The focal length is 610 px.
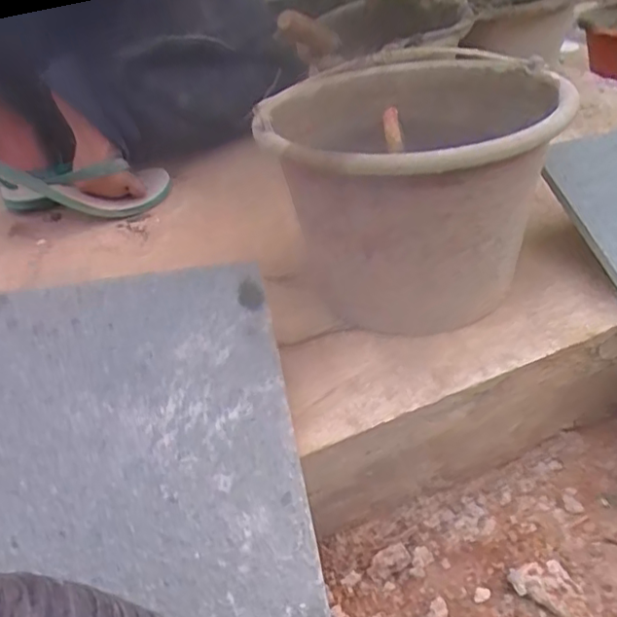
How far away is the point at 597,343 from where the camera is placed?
1.797ft

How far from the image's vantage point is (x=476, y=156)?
17.09 inches

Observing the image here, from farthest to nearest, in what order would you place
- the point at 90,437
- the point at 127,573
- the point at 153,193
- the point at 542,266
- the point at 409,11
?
the point at 409,11 > the point at 153,193 > the point at 542,266 > the point at 90,437 > the point at 127,573

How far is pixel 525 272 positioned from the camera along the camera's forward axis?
0.633 meters

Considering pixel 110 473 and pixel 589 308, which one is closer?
pixel 110 473

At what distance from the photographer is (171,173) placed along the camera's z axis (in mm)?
860

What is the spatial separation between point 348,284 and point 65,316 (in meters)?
0.243

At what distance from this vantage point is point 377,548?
560 mm

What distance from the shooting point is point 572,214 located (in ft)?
1.951

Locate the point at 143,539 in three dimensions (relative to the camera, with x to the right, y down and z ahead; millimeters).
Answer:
(-114, 160, 420)

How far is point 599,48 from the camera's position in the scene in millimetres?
1181

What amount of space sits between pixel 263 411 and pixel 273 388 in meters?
0.020

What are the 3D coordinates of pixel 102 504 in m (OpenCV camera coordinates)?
(-0.144, 0.137, 0.425)

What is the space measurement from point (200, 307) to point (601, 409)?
1.389 feet

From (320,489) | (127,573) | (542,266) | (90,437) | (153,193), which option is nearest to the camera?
(127,573)

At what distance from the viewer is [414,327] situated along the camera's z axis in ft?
1.843

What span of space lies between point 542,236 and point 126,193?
521mm

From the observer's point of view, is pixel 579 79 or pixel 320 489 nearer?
pixel 320 489

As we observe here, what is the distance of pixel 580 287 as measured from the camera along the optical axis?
1.984 ft

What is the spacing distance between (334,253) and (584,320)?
234 millimetres

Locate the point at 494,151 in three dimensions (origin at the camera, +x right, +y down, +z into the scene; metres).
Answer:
(0.134, -0.113, 0.436)

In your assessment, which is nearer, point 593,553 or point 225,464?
point 225,464

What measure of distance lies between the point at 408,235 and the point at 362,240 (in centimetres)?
4.1
